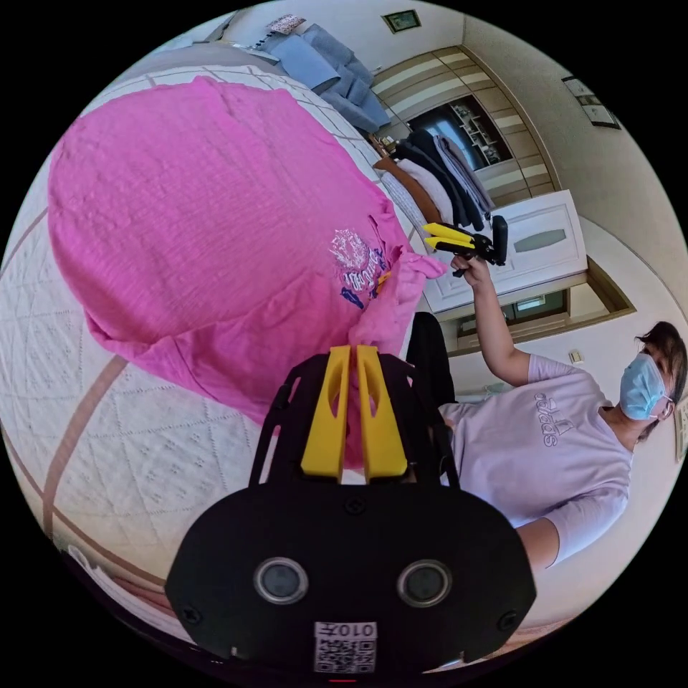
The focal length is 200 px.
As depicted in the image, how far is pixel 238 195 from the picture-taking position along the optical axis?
6.18 inches

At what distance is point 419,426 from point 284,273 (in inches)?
7.15

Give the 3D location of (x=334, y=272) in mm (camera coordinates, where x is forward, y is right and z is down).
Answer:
(244, -15, -100)

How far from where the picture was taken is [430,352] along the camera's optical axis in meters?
0.602

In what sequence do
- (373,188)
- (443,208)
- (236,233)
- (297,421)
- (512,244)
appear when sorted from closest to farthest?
(297,421), (236,233), (373,188), (443,208), (512,244)

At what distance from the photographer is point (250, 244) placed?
16.4 cm

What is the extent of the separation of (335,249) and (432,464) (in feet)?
0.882

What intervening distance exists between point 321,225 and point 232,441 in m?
0.272

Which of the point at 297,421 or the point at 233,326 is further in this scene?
the point at 233,326

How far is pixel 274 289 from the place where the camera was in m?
0.177

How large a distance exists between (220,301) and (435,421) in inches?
6.50

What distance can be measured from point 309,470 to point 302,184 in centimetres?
34.0

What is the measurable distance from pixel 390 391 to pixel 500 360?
0.554m

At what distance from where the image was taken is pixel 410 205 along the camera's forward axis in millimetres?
551

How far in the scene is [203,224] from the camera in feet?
0.426

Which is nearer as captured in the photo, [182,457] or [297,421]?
[297,421]

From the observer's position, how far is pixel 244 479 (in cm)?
12.4

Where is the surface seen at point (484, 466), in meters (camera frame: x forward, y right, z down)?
(0.334, 0.303, 0.252)

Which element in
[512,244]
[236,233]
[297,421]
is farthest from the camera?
[512,244]

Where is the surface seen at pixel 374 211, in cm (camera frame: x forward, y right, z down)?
(38.4, 6.3, -31.1)

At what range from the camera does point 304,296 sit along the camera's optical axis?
0.620 feet

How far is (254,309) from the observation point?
149mm

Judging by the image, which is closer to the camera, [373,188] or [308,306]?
[308,306]
